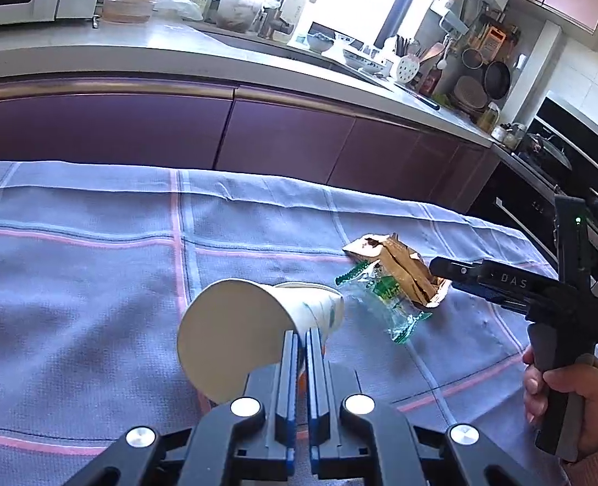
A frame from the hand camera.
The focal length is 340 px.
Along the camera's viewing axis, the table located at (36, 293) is 161 mm out.
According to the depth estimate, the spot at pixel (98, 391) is 142 mm from the camera.
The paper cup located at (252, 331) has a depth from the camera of 135 mm.
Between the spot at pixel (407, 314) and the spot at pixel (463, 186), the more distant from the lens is the spot at pixel (463, 186).
